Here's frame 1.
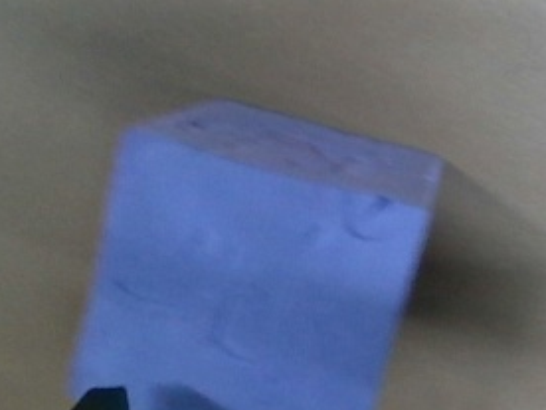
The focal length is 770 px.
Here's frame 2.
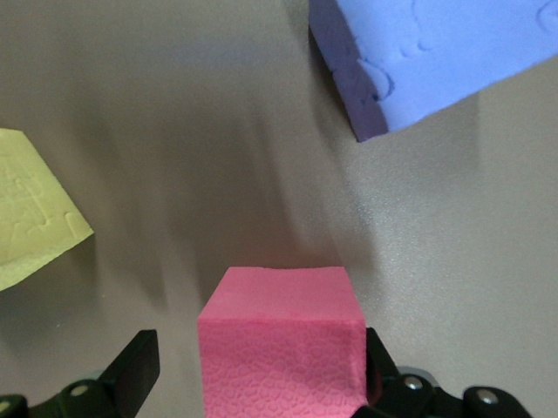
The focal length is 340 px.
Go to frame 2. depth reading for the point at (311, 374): 12 cm
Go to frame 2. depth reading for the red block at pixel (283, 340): 12 cm
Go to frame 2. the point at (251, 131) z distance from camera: 16 cm
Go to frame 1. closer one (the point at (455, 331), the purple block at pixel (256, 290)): the purple block at pixel (256, 290)
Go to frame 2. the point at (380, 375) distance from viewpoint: 11 cm
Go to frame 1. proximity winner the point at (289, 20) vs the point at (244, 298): the point at (244, 298)
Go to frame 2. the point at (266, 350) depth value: 12 cm
